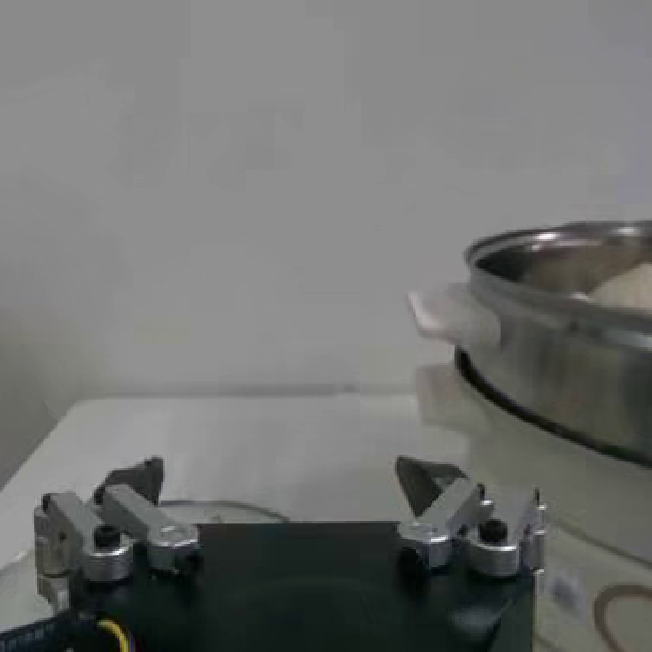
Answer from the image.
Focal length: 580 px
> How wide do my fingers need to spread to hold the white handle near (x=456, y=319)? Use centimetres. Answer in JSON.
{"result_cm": 4.2}
